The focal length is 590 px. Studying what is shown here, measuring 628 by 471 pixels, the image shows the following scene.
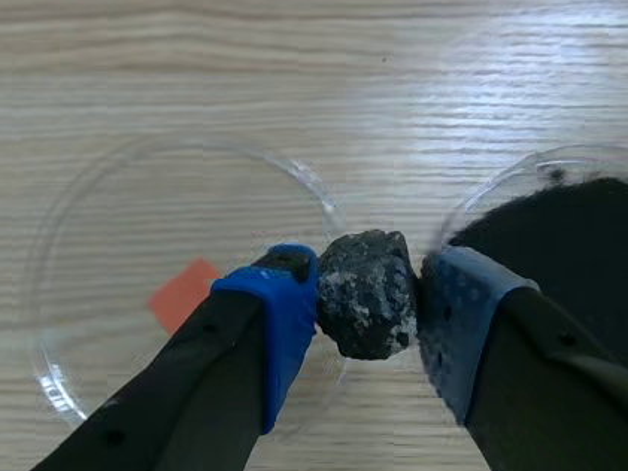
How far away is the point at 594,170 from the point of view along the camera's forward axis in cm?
17.6

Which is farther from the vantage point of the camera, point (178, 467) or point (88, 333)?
point (88, 333)

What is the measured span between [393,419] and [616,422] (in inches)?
3.73

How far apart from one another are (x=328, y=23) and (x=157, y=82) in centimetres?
5.5

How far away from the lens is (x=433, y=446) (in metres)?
0.17

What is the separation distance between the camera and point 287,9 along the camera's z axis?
0.18m

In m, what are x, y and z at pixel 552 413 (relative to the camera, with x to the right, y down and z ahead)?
(0.037, 0.028, 0.091)

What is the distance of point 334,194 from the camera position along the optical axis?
174 mm

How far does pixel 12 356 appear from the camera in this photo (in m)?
0.17

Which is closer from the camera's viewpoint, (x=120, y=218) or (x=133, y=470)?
(x=133, y=470)

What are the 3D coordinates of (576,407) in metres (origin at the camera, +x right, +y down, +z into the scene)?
(0.038, 0.025, 0.085)

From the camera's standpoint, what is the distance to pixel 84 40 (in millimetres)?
178

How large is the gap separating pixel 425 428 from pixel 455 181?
7.3 centimetres

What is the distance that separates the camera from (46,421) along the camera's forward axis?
0.16m

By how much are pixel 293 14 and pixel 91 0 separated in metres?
0.06

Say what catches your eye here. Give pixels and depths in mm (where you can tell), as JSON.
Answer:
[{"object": "dark rock", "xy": [366, 304], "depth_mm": 129}, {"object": "clear dish", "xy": [121, 240]}]

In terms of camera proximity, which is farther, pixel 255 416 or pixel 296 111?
pixel 296 111

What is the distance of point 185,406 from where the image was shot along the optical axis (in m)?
0.08
